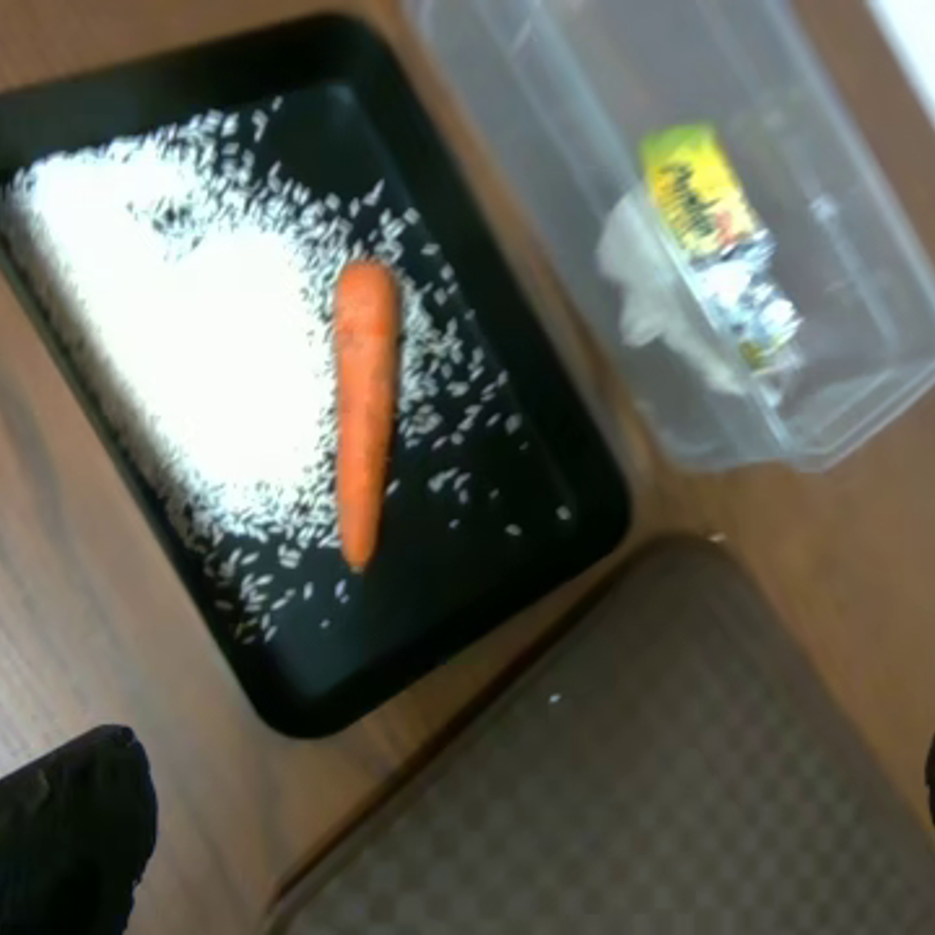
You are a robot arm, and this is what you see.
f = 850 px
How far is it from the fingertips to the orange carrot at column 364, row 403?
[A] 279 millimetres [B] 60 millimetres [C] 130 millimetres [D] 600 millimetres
[A] 279 millimetres
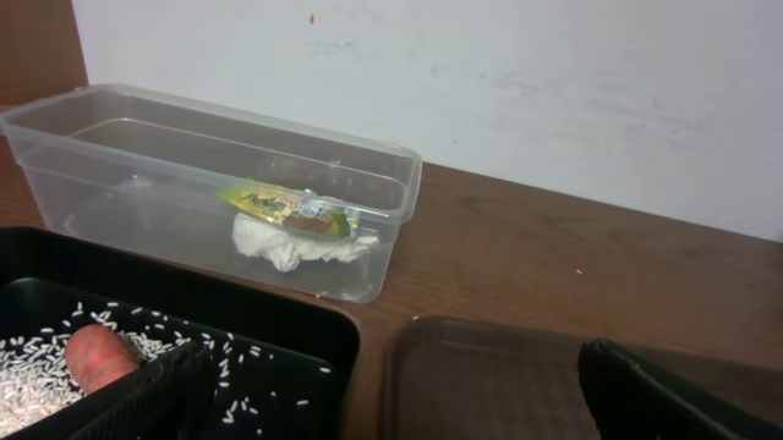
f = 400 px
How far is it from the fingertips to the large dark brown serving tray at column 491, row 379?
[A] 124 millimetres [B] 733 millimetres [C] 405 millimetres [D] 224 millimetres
[D] 224 millimetres
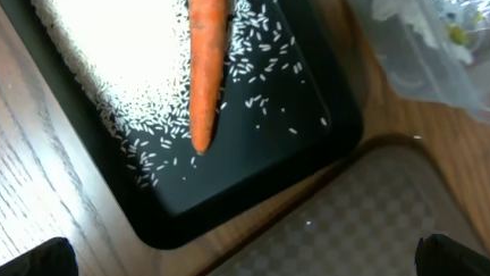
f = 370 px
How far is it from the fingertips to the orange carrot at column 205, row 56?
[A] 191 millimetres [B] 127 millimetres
[A] 191 millimetres
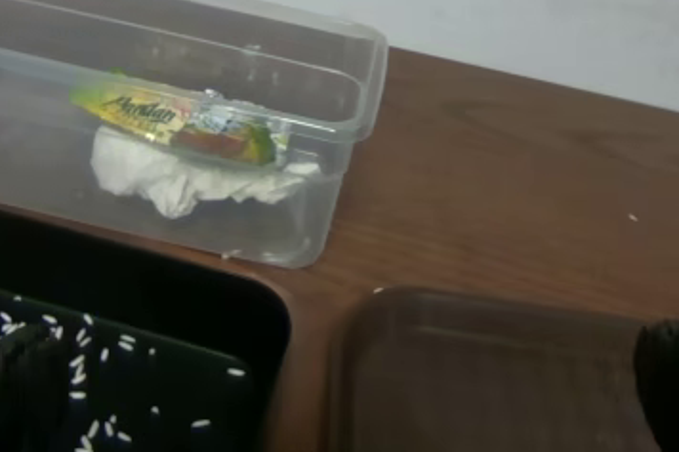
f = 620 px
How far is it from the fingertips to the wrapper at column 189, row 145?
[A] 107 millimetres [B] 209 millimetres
[B] 209 millimetres
